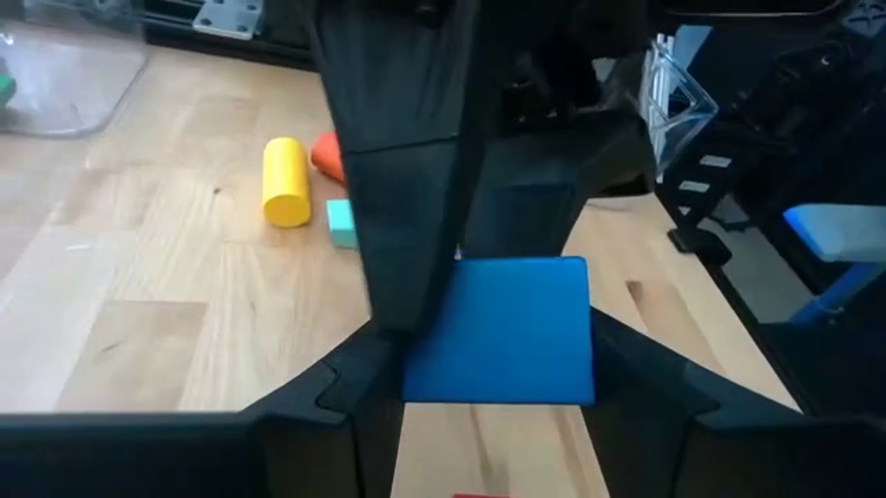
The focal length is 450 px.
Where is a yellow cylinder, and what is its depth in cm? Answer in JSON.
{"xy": [284, 177], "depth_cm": 28.5}
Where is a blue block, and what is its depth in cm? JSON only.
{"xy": [503, 353], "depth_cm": 8.8}
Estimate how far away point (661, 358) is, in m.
0.075
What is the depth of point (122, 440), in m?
0.035
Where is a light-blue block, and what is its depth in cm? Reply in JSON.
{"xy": [339, 219], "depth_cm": 28.6}
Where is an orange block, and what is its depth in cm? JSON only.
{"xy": [324, 151], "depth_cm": 32.2}
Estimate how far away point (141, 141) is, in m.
0.313
